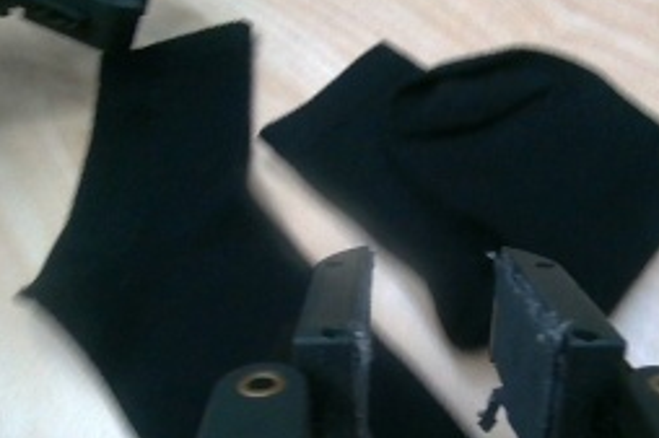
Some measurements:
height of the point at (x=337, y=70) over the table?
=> 0 mm
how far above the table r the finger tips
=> 64 mm
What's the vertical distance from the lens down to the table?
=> 165 mm
